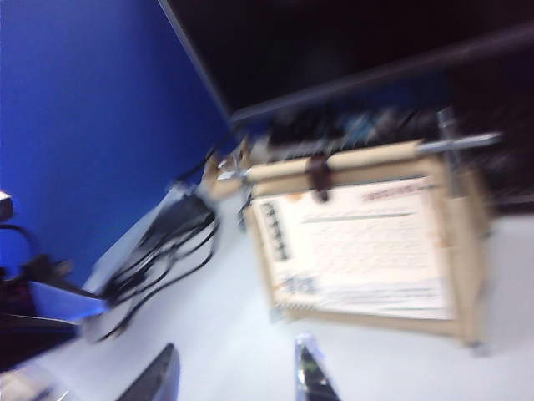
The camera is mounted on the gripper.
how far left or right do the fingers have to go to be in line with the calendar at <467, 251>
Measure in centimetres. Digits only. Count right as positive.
+14.5
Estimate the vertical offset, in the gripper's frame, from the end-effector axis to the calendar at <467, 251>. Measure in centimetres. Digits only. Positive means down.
+9.2
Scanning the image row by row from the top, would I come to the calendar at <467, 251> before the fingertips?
yes
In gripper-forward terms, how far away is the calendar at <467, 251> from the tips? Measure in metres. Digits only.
0.153
